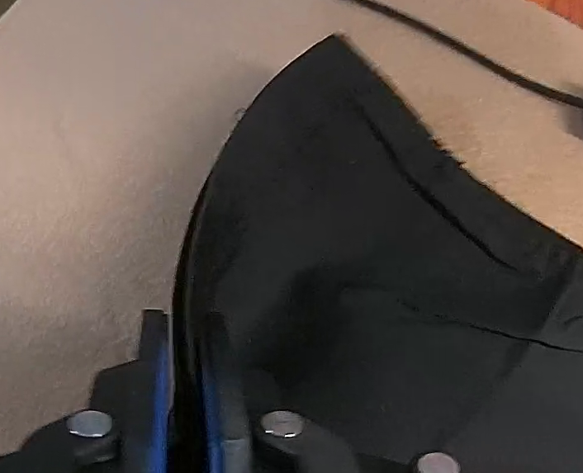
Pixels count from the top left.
**Question:** Please report the distance between the lens and point (121, 443). In cm, please. Just the number.
**Answer:** 7.3

**Question:** Please report the distance between the lens and point (399, 39). In cm, please. Just the number.
**Answer:** 17.2

**Question:** Please report the distance between the lens and point (274, 463). In cm, please. Just the number.
**Answer:** 7.5

**Question:** Please report the distance between the lens and point (448, 290). In cm, please. Just the number.
**Answer:** 13.9

**Question:** Please report the distance between the lens and point (220, 71). In cm, please. Just the number.
**Answer:** 17.4

**Question:** Please report the distance between the lens and point (104, 300). In cm, please. Just the number.
**Answer:** 15.2

